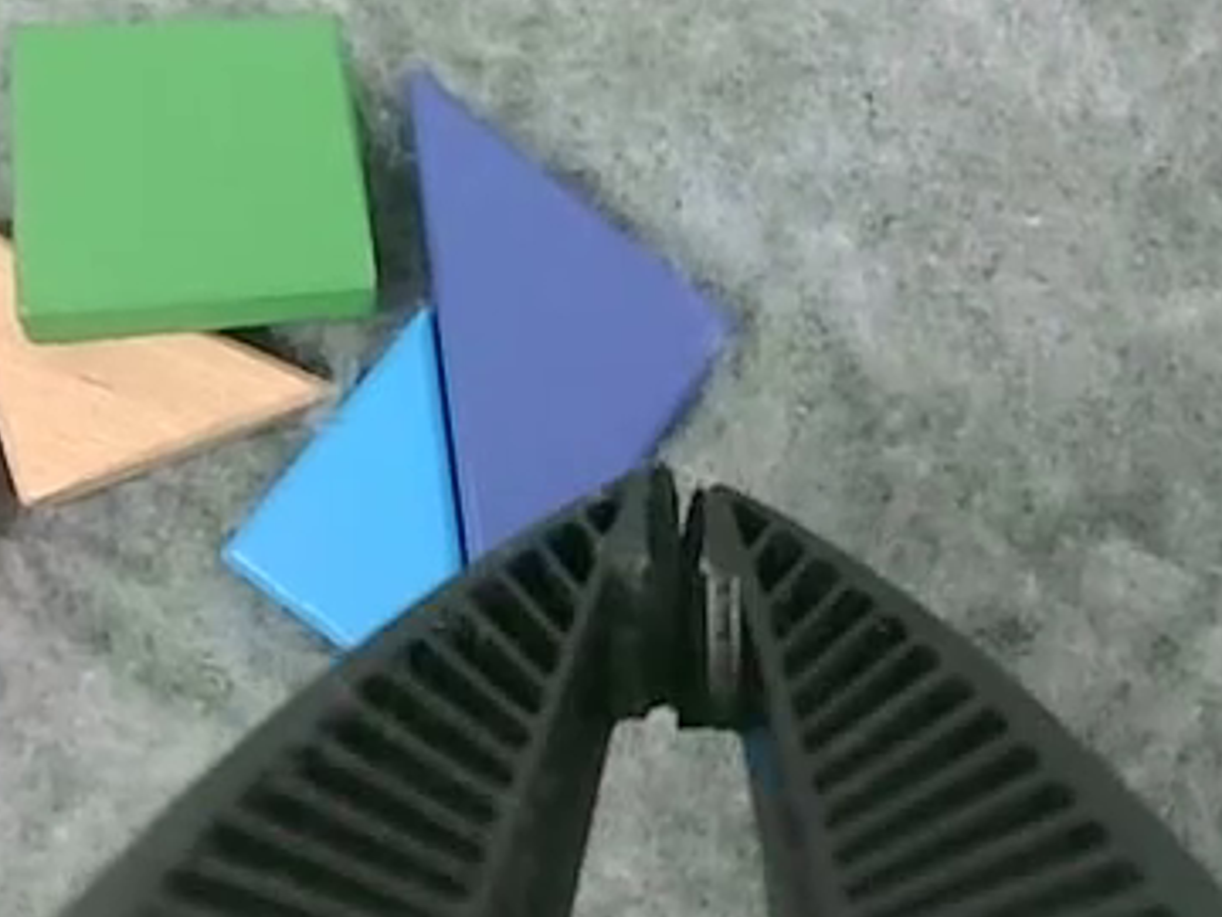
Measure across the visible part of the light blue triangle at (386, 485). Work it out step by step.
True span ≈ 1.9 cm
Edges: (320, 432), (460, 545)
Apparent span = √((460 - 320)² + (545 - 432)²) = 180 px
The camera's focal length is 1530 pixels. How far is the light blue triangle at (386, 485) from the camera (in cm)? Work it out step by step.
Distance = focal length × true span / apparent span = 1530 × 1.9 / 180 = 16.1 cm
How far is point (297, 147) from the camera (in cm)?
16.8
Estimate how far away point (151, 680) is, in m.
0.163
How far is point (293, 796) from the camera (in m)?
0.089
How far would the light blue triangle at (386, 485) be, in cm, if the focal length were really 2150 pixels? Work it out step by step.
Distance = focal length × true span / apparent span = 2150 × 1.9 / 180 = 22.7 cm
